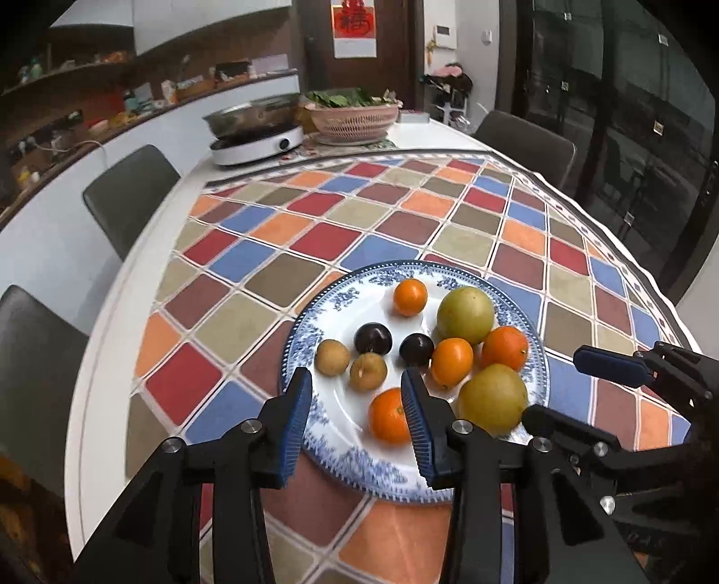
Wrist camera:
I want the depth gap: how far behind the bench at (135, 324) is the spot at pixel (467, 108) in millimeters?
1305 mm.
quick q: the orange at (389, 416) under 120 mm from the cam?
No.
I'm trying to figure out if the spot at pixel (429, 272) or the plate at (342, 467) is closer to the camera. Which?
The plate at (342, 467).
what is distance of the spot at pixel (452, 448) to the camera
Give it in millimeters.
74 mm.
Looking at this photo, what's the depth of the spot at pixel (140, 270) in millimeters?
324 mm.
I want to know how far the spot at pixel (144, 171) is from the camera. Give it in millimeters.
560 mm.
